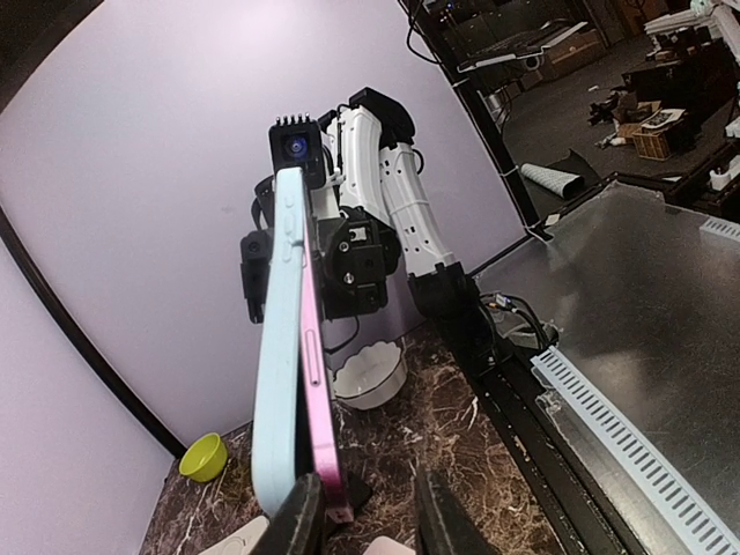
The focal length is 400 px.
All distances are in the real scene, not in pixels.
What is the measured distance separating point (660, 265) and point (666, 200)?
0.203 meters

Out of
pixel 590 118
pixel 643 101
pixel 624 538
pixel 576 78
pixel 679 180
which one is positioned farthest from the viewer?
pixel 576 78

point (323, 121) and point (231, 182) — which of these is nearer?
point (323, 121)

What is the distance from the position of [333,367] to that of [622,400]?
0.576m

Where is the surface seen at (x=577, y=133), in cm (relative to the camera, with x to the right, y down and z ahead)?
(221.5, -148.0, 345.5)

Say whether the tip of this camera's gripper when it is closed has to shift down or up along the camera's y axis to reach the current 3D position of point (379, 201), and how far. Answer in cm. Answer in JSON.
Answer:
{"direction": "up", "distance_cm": 14.1}

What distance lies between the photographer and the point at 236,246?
0.766 metres

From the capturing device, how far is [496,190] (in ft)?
2.537

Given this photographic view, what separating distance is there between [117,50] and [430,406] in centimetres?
88.6

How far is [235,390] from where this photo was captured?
872 mm

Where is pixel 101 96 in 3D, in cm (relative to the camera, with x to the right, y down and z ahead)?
(-53.6, -37.6, 63.9)

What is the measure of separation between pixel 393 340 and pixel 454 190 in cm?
33.4

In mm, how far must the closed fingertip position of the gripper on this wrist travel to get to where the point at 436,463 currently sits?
412

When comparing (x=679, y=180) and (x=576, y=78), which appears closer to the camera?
(x=679, y=180)

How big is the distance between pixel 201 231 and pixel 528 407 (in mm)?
660

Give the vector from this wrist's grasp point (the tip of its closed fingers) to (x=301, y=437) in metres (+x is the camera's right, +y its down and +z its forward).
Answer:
(-0.018, -0.011, 0.008)

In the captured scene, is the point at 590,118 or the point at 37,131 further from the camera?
the point at 590,118

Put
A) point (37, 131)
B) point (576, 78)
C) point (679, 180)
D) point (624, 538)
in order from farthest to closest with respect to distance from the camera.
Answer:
point (576, 78), point (37, 131), point (679, 180), point (624, 538)

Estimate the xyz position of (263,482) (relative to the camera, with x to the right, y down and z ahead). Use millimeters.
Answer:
(-25, 53, 92)

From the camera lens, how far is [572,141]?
3368mm

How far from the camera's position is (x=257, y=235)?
0.266m

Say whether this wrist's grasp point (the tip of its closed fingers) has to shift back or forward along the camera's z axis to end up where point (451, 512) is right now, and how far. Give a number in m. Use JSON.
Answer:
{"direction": "back", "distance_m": 0.023}

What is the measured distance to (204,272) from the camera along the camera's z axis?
778mm

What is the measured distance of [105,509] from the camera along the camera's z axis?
596 millimetres

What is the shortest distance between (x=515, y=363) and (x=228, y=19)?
2.564 feet

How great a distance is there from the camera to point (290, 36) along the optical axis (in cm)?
64.1

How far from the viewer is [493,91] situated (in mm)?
683
